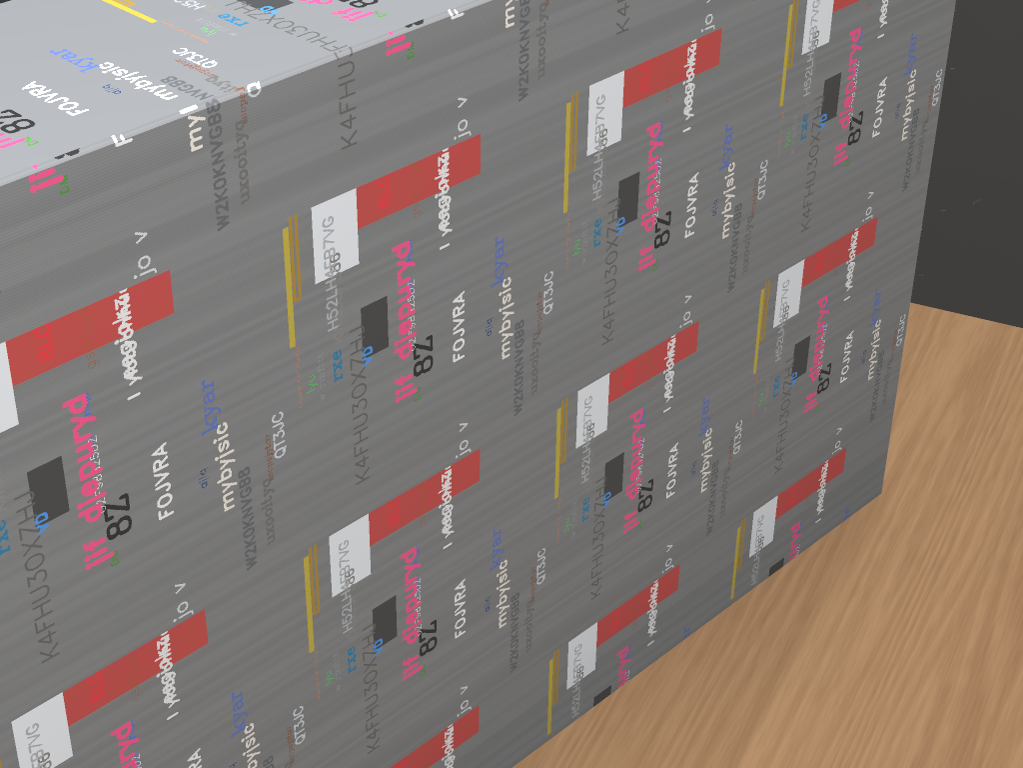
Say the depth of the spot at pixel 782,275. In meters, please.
0.426 metres
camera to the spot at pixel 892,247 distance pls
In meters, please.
0.460 metres
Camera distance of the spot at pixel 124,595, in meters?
0.308 metres
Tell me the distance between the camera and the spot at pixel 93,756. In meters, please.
0.318 metres
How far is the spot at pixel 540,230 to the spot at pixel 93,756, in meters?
0.125 metres
